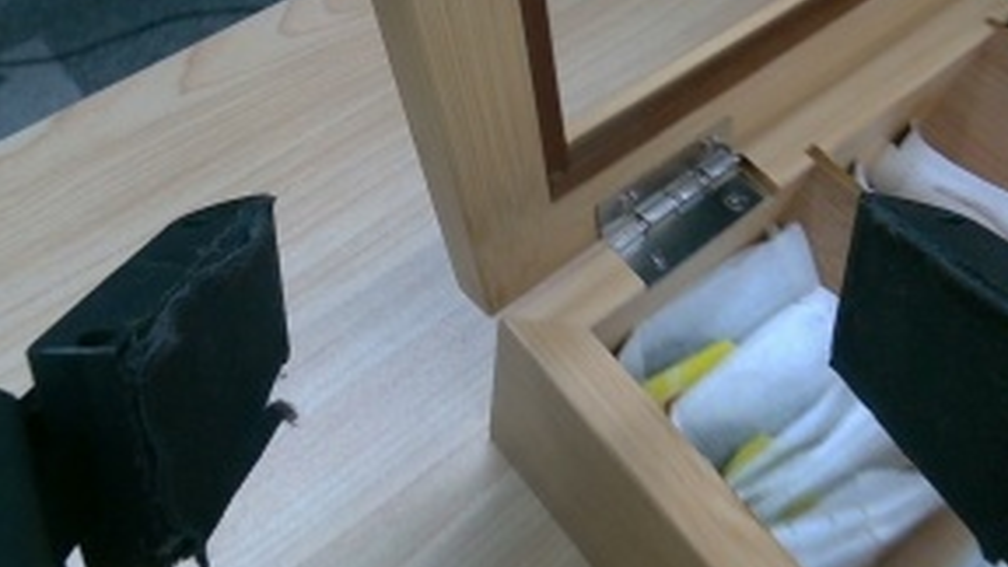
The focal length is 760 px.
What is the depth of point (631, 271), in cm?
15.0
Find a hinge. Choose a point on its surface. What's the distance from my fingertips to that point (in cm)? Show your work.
Where the fingertips would meet: pixel (578, 273), depth ≈ 11.2 cm
Hinge: pixel (677, 208), depth ≈ 15.8 cm
Forward = object depth - fingertip depth = 15.8 - 11.2 = 4.6 cm
Right of the fingertips ≈ 2.5 cm
Down from the fingertips ≈ -1.3 cm
Straight-line distance = √(forward² + right² + down²) = √(4.6² + 2.5² + (-1.3)²) = 5.4 cm
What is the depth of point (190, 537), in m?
0.073
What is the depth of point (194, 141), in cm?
25.2
